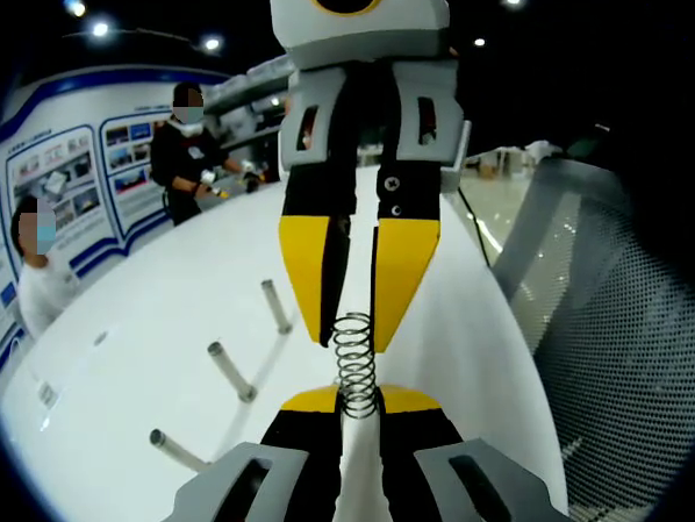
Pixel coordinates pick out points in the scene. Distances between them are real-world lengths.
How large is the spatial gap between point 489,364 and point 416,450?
143mm

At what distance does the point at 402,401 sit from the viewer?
3.16 inches

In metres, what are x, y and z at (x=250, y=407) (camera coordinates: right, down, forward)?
(-0.077, 0.113, 0.157)

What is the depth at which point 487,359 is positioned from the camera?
163 millimetres

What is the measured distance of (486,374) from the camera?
5.95 inches

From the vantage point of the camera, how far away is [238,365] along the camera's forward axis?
198mm

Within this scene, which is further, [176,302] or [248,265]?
[248,265]

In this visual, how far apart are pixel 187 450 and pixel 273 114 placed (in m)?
3.654

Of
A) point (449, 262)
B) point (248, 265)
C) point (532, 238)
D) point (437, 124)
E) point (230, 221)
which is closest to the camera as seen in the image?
point (437, 124)

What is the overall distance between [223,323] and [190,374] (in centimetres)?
8.1

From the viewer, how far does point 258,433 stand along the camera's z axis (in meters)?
0.136

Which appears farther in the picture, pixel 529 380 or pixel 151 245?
pixel 151 245

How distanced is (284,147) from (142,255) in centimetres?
92.8

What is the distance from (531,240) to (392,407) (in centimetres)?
24.5

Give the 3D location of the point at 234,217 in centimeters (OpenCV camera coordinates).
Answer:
(-40.4, -15.6, 80.5)

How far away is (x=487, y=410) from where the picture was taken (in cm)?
12.4

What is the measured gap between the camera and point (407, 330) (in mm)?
213

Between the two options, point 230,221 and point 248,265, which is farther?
point 230,221

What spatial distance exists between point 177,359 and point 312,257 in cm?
24.0

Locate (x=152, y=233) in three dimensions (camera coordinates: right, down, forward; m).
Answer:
(-1.789, -0.276, 1.737)

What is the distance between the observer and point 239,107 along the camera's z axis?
233.8cm

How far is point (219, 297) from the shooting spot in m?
0.318

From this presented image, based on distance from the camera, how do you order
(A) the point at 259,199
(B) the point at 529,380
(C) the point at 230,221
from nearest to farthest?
(B) the point at 529,380 < (C) the point at 230,221 < (A) the point at 259,199
